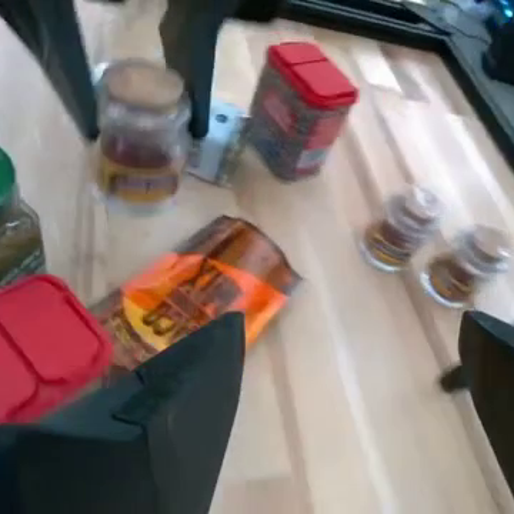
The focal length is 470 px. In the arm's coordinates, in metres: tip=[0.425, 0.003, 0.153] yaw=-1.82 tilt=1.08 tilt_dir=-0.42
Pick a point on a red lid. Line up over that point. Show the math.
Red lid: at (309, 72)
Spot straight below the gripper: (232, 489)
Error right in the picture: about 0.008 m
Error up in the picture: about 0.245 m
Picture right, in the arm's axes = (cos(yaw), sin(yaw)) = (cos(-1.82), sin(-1.82)) = (-0.247, -0.969)
Picture up, in the arm's axes = (-sin(yaw), cos(yaw)) = (0.969, -0.247)
Move = error right * picture right + error up * picture up = 0.008 * (-0.247, -0.969) + 0.245 * (0.969, -0.247) = (0.235, -0.068) m
Target = tip + move = (0.425, 0.003) + (0.235, -0.068) = (0.660, -0.065) m
Length of the move = sqrt(0.235^2 + (-0.068)^2) = 0.245 m
Already lined up (within 0.02 m)? 0.245 >= 0.02, so no
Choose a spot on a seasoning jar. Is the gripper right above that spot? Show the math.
Seasoning jar: at (144, 104)
Spot straight below the gripper: (232, 489)
Error right in the picture: about -0.070 m
Error up in the picture: about 0.099 m
Picture right, in the arm's axes = (cos(yaw), sin(yaw)) = (cos(-1.82), sin(-1.82)) = (-0.247, -0.969)
Picture up, in the arm's axes = (-sin(yaw), cos(yaw)) = (0.969, -0.247)
Move = error right * picture right + error up * picture up = -0.070 * (-0.247, -0.969) + 0.099 * (0.969, -0.247) = (0.113, 0.043) m
Target = tip + move = (0.425, 0.003) + (0.113, 0.043) = (0.538, 0.046) m
Length of the move = sqrt(0.113^2 + 0.043^2) = 0.121 m
Lined up (within 0.02 m)? 0.121 >= 0.02, so no
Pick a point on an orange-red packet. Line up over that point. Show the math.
Orange-red packet: at (226, 273)
Spot straight below the gripper: (232, 489)
Error right in the picture: about -0.022 m
Error up in the picture: about 0.109 m
Picture right, in the arm's axes = (cos(yaw), sin(yaw)) = (cos(-1.82), sin(-1.82)) = (-0.247, -0.969)
Picture up, in the arm's axes = (-sin(yaw), cos(yaw)) = (0.969, -0.247)
Move = error right * picture right + error up * picture up = -0.022 * (-0.247, -0.969) + 0.109 * (0.969, -0.247) = (0.111, -0.006) m
Target = tip + move = (0.425, 0.003) + (0.111, -0.006) = (0.536, -0.003) m
Length of the move = sqrt(0.111^2 + (-0.006)^2) = 0.111 m
Already lined up (within 0.02 m)? 0.111 >= 0.02, so no
